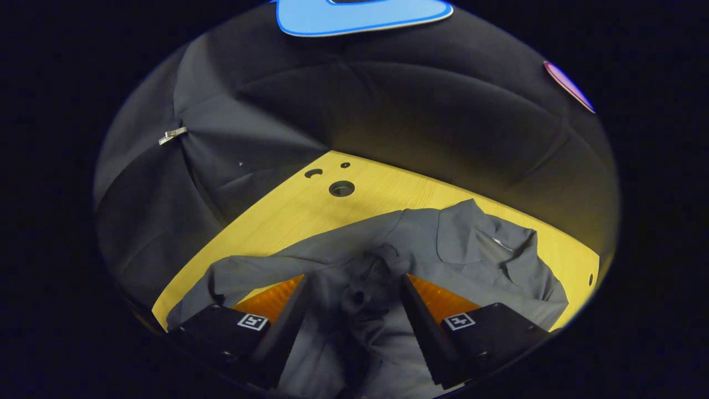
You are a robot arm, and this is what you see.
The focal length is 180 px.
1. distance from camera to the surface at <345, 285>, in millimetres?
approximately 190 mm
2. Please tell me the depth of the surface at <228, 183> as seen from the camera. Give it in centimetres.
approximately 50.3 cm
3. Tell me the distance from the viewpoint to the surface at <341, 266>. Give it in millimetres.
approximately 206 mm
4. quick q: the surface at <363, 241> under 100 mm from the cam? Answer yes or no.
no
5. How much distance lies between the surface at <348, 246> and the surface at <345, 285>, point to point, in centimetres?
approximately 5.8 cm
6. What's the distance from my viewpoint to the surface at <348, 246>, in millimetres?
approximately 226 mm
